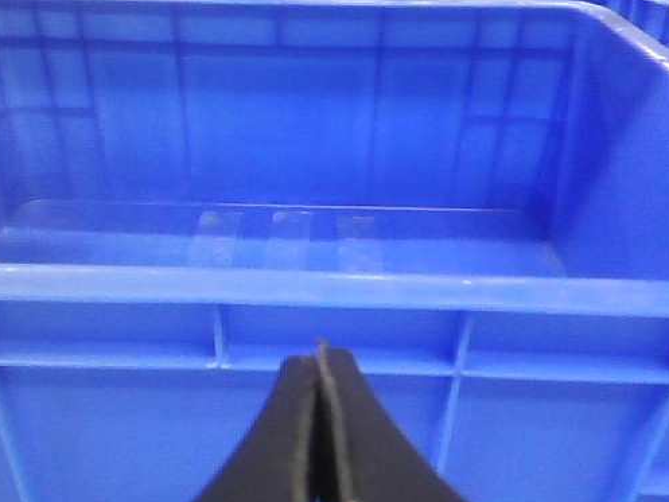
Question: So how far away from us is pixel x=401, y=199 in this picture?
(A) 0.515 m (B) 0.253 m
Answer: (A)

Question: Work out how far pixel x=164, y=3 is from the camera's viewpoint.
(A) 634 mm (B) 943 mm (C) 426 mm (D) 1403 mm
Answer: (C)

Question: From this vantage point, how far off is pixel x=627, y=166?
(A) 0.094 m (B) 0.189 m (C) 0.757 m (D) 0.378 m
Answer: (D)

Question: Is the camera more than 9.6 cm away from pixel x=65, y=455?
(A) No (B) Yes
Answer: (B)

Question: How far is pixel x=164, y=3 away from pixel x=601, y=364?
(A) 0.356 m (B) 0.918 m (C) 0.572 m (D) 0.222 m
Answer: (A)

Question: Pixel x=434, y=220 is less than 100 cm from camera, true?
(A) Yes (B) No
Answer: (A)

